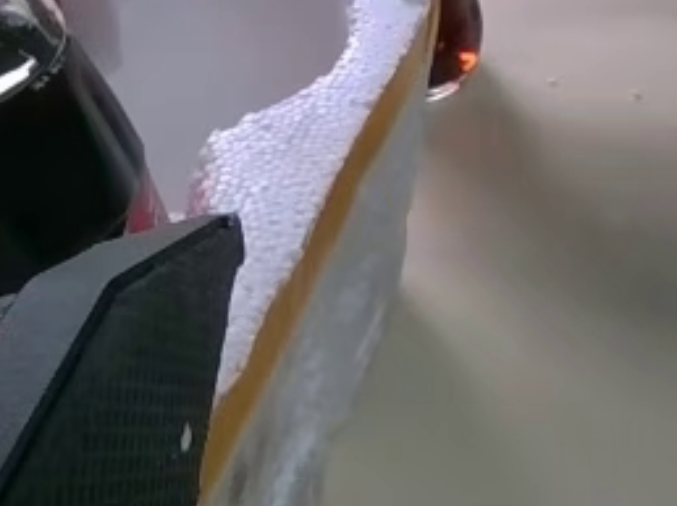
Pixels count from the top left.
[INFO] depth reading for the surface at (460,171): 311 millimeters
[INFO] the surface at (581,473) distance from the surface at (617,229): 83 millimeters
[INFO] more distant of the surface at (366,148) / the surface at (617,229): The surface at (617,229)
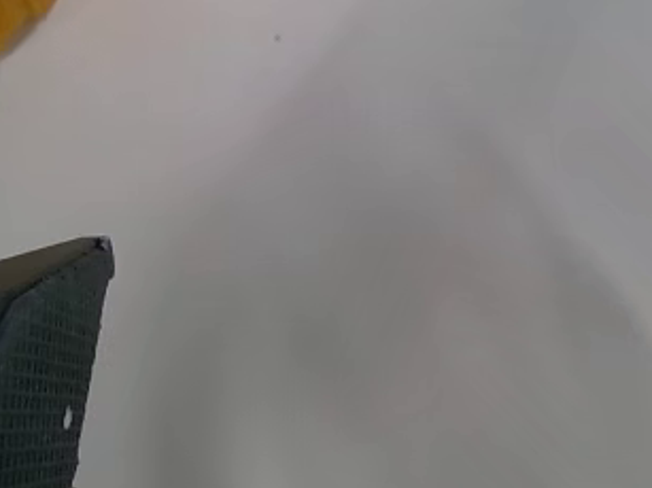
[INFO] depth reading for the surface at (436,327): 157 millimeters
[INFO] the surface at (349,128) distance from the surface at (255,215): 28 millimeters
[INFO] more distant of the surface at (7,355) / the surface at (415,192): The surface at (415,192)
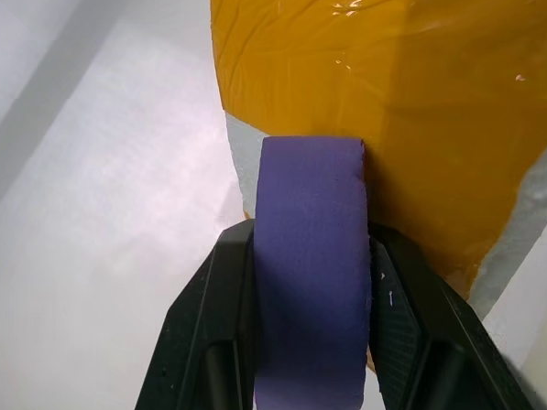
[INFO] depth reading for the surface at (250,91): 113 millimeters
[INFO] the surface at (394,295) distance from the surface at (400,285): 3 millimeters
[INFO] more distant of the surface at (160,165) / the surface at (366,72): The surface at (160,165)
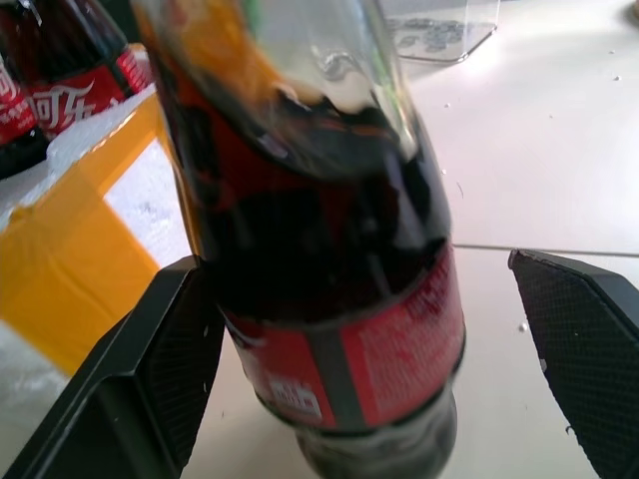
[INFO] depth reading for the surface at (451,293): 89 millimeters
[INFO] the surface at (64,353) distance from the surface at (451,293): 121 millimeters
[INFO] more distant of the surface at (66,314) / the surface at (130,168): The surface at (130,168)
